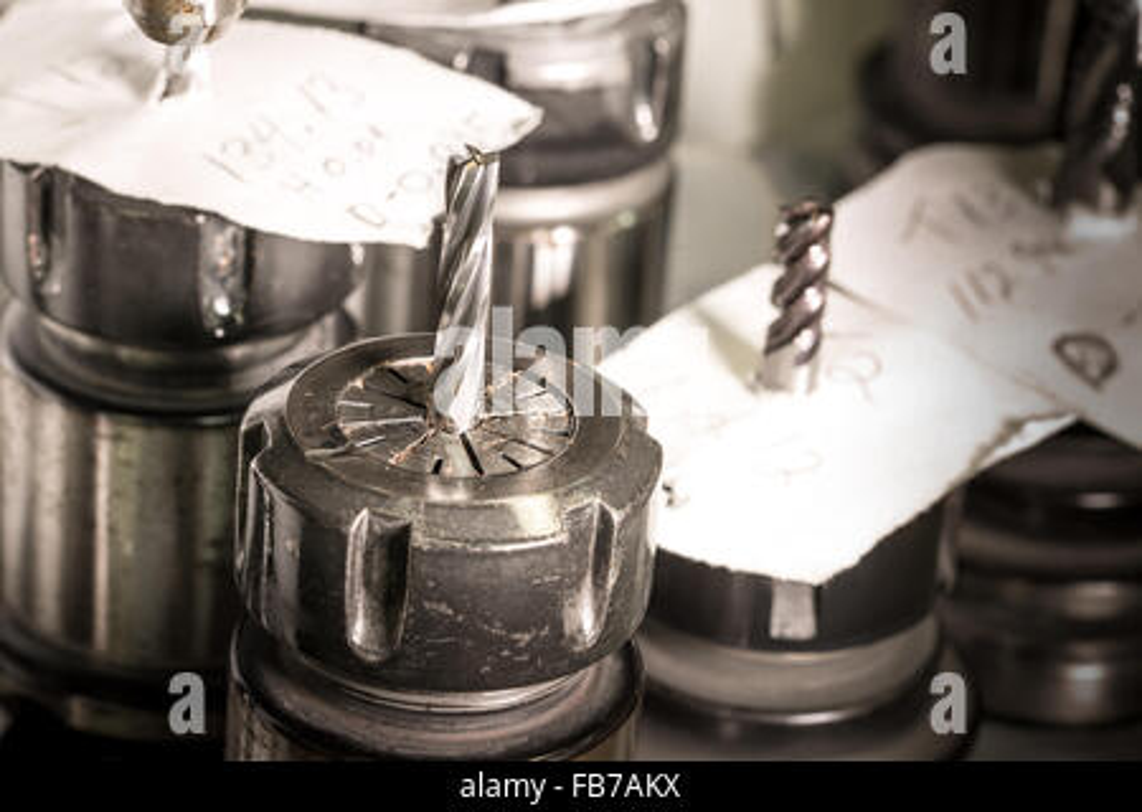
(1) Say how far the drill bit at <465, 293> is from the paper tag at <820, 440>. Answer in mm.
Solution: Estimated: 76 mm.
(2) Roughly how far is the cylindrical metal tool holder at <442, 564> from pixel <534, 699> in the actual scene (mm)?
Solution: Estimated: 34 mm.
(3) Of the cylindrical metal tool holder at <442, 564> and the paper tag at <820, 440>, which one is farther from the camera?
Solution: The paper tag lies farther out.
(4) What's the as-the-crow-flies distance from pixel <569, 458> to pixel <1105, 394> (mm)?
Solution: Roughly 119 mm in a straight line.
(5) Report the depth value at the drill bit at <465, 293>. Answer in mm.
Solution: I'd estimate 416 mm.
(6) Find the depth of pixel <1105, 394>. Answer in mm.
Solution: Pixel <1105, 394> sits about 498 mm away.
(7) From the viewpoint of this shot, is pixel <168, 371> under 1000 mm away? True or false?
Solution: True
